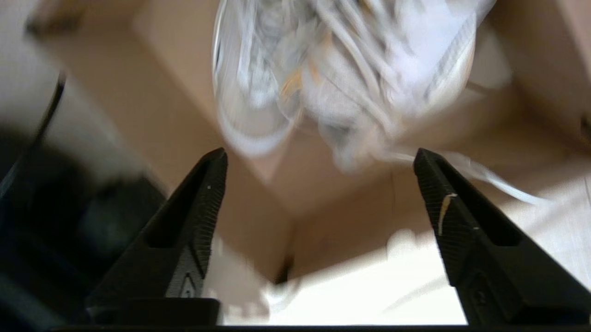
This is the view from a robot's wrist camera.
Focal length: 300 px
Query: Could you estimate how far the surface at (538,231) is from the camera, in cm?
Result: 36.2 cm.
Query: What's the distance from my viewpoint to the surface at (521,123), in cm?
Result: 28.2 cm.
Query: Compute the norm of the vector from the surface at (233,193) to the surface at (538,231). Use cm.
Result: 37.7 cm.
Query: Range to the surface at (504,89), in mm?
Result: 288 mm.
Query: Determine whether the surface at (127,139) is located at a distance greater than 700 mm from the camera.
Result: No.
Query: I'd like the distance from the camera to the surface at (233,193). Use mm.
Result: 372 mm.
